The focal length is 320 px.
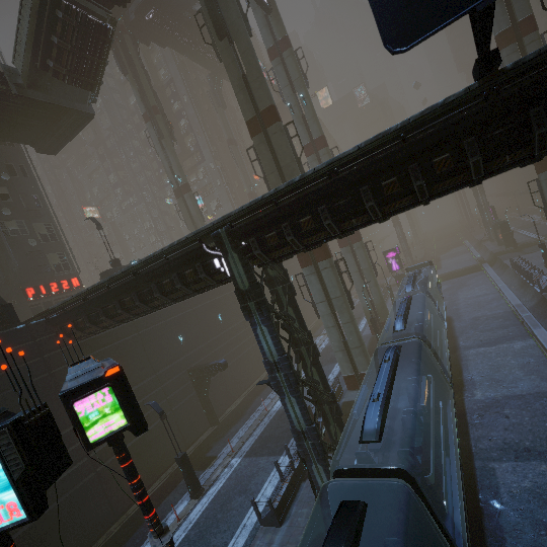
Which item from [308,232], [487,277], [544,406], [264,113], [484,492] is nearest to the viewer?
[308,232]

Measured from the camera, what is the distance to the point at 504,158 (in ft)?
26.9

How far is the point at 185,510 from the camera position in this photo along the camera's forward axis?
1595 centimetres

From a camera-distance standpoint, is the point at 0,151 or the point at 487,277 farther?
the point at 487,277

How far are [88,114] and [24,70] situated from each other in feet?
14.7

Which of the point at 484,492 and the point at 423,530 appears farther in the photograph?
the point at 484,492

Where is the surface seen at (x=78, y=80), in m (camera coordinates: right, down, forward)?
(-12.72, -12.51, 21.98)

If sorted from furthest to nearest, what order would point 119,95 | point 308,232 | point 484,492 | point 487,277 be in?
point 119,95, point 487,277, point 484,492, point 308,232

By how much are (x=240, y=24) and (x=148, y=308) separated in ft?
58.7

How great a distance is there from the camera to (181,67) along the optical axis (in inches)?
2299

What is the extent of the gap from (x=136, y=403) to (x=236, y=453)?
51.1 feet

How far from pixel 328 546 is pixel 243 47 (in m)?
24.2

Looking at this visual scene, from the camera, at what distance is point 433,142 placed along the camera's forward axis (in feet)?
27.6

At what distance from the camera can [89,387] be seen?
20.5 ft

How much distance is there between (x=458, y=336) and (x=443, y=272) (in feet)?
92.6

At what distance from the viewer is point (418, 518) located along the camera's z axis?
6733 millimetres

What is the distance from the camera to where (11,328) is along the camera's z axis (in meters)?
16.4

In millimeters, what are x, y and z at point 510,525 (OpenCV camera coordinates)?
(8062, 8592, 10534)

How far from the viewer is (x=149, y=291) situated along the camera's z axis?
1405cm

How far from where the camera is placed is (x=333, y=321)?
21541 millimetres

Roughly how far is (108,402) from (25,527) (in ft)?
47.0

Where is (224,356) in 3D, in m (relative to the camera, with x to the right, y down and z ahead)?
(-4.44, 7.53, 28.92)

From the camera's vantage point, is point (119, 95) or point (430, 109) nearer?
point (430, 109)
